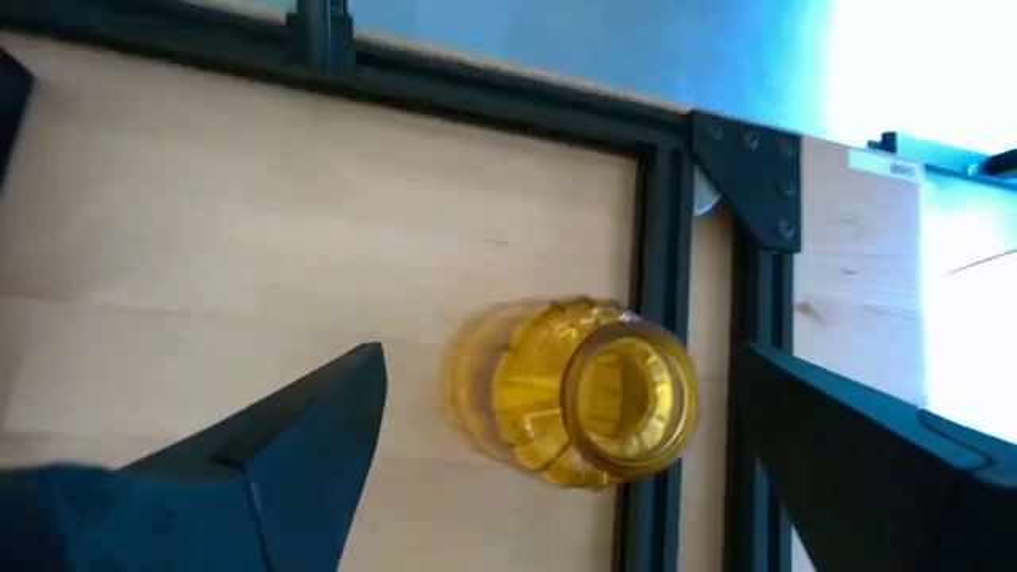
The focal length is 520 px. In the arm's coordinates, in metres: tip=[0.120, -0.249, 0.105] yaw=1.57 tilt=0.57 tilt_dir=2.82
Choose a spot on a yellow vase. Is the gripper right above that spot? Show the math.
Yellow vase: at (580, 390)
Where the gripper would land: (530, 376)
Gap right in the picture ≈ 0.010 m
Gap up in the picture ≈ -0.003 m
Picture right, in the arm's axes = (cos(yaw), sin(yaw)) = (cos(1.57), sin(1.57)) = (0.001, 1.000)
Picture up, in the arm's axes = (-sin(yaw), cos(yaw)) = (-1.000, 0.001)
Move = gap right * picture right + gap up * picture up = 0.010 * (0.001, 1.000) + (-0.003) * (-1.000, 0.001) = (0.003, 0.010) m
New position = tip + move = (0.120, -0.249) + (0.003, 0.010) = (0.123, -0.239) m
Length of the move = sqrt(0.003^2 + 0.010^2) = 0.010 m
Lined up (within 0.02 m)? 0.010 < 0.02, so yes
